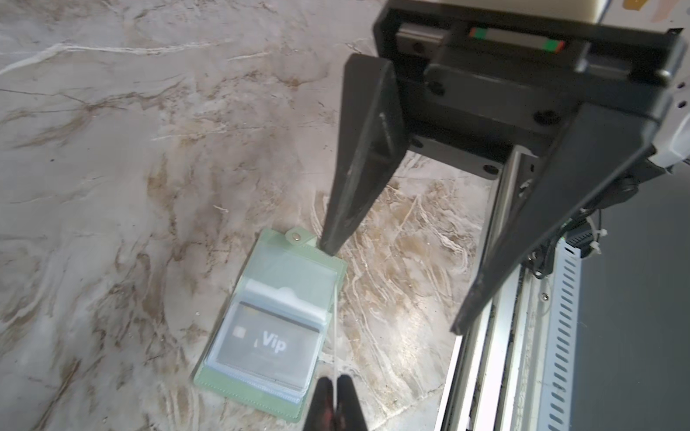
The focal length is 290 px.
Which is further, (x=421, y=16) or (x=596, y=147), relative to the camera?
(x=421, y=16)

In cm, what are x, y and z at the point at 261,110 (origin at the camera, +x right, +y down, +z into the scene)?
(-11.4, -13.2, 40.2)

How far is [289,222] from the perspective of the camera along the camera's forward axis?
348 millimetres

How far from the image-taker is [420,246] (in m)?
0.381

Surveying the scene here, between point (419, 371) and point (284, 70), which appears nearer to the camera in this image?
point (419, 371)

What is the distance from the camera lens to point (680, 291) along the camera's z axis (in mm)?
465

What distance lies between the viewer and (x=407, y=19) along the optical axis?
5.07 inches

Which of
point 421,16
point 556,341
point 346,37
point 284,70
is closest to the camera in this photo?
point 421,16

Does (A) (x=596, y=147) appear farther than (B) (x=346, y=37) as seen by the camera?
No

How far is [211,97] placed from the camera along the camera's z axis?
0.390 meters

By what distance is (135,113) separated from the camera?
0.353m

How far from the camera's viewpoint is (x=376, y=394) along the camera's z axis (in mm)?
297

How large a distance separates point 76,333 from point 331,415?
0.302 meters

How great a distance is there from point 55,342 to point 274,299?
192 mm

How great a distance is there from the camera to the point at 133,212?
307mm

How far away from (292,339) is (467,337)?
20.9 centimetres

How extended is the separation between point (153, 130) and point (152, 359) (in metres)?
0.243

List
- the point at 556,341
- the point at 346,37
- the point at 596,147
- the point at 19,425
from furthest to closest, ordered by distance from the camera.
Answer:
1. the point at 346,37
2. the point at 556,341
3. the point at 19,425
4. the point at 596,147

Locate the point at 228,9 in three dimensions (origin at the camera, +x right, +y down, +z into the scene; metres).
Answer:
(-0.182, -0.297, 0.463)

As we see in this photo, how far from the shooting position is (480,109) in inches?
4.69

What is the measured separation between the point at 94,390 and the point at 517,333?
449mm

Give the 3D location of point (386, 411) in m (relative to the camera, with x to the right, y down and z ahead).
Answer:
(0.042, 0.186, 0.293)

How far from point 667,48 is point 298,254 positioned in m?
0.290
